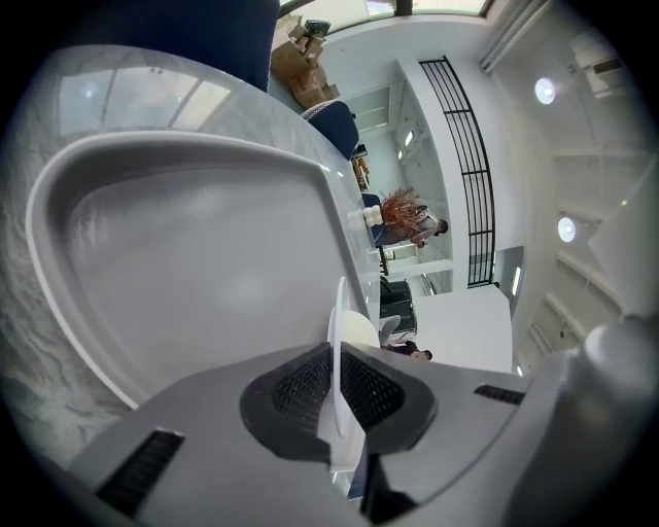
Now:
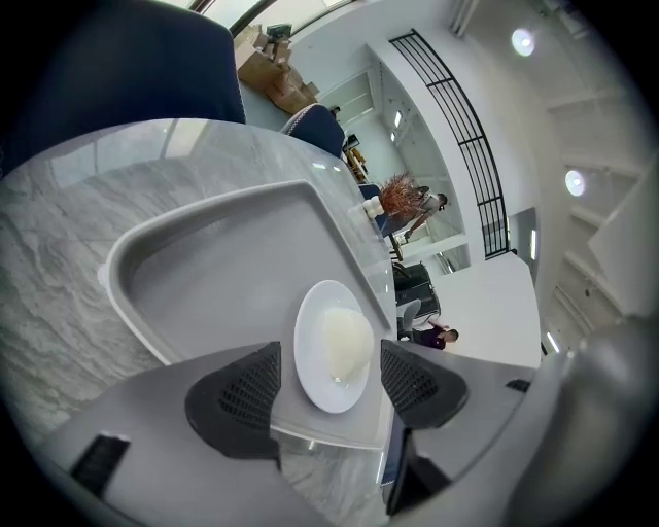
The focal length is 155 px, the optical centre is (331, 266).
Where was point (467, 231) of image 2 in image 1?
[455, 257]
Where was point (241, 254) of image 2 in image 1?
[231, 220]
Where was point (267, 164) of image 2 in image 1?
[281, 138]
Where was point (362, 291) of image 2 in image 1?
[354, 297]
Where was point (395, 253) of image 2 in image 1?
[383, 267]
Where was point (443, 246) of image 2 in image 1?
[428, 268]
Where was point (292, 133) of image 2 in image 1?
[311, 120]
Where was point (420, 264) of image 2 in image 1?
[404, 281]
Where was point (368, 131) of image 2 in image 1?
[377, 144]
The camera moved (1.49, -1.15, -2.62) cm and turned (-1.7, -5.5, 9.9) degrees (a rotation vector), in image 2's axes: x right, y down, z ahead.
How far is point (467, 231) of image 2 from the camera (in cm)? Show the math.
In image 1: (455, 257)
Lens distortion: too large to triangulate
Depth by eye ≈ 306.8 cm
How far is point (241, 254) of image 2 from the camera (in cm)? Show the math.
In image 1: (231, 220)
Lens distortion: too large to triangulate
Depth by eye ≈ 11.7 cm
